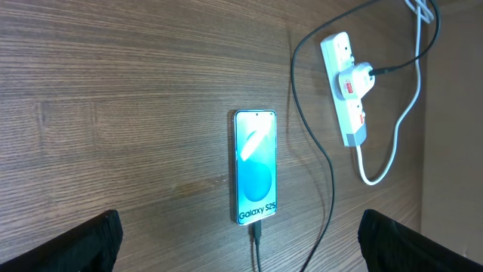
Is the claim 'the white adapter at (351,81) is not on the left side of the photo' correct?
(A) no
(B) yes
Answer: (B)
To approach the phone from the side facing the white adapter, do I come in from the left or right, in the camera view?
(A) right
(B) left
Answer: (A)
